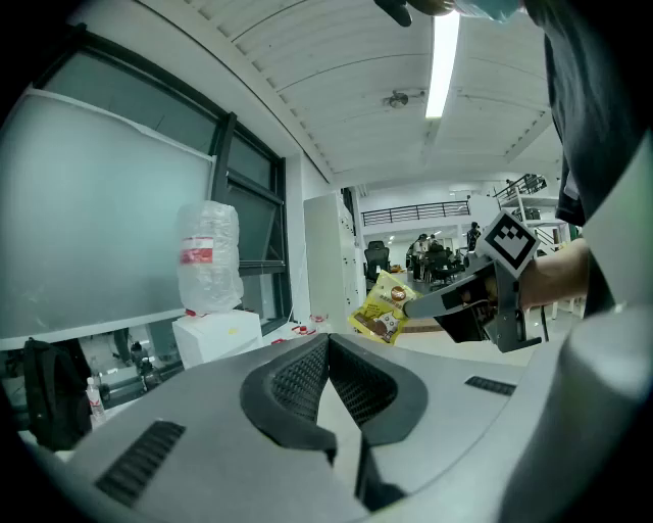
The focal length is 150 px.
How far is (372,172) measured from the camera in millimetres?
2929

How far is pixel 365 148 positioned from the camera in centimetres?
231.7

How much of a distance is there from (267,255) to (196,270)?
1461 mm

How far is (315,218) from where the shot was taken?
5.965 feet

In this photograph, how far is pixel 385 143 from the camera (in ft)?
7.11

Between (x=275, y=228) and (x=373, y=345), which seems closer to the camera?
(x=373, y=345)

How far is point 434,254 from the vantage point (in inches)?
134.89

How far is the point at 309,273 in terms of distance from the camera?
1.82 m

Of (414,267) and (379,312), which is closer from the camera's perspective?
(379,312)

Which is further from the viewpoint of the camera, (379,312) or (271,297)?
(271,297)

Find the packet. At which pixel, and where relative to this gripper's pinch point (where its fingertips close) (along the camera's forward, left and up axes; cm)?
(380,307), offset (10.6, -7.0, -1.6)

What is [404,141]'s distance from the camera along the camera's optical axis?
6.809 ft

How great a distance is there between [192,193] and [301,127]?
174.7 cm

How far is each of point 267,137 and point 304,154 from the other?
25.35 inches

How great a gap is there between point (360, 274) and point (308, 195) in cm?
155.8

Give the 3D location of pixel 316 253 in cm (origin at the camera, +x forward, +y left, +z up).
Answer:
(179.7, 12.4, 8.9)

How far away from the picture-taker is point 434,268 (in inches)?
127.68

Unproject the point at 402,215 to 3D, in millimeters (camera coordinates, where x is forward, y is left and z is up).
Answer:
(5714, -3024, 1869)
